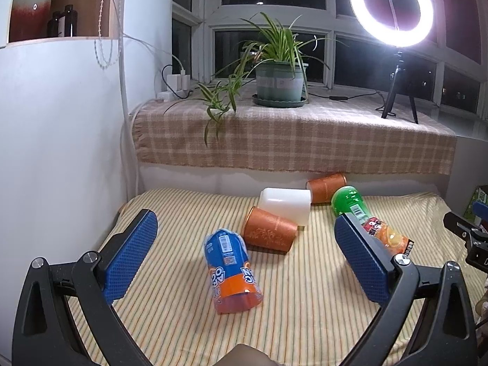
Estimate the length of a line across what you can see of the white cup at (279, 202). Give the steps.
Actual size ≈ 9.6 cm
Endpoints: (259, 199), (310, 208)
Size in pixels = √((310 − 259)² + (208 − 199)²) = 52 px
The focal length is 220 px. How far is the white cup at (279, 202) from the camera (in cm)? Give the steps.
Distance from the camera = focal length × actual size ÷ size in pixels = 220 × 9.6 ÷ 52 = 40.6 cm
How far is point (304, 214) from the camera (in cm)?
37.0
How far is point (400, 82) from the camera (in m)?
0.454
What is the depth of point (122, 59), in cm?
42.4
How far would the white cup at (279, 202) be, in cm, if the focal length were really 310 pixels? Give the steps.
Distance from the camera = focal length × actual size ÷ size in pixels = 310 × 9.6 ÷ 52 = 57.2 cm
